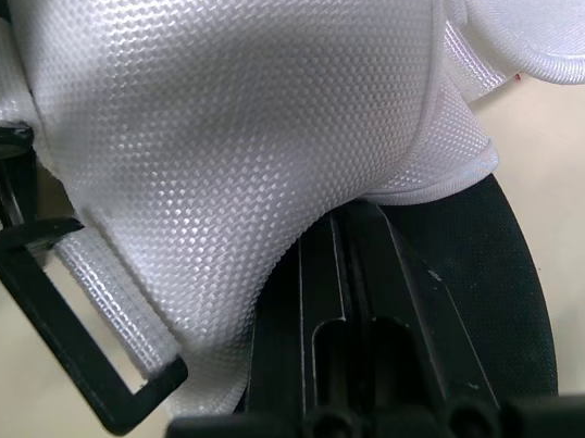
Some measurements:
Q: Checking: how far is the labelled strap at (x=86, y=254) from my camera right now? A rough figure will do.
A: approx. 3 in
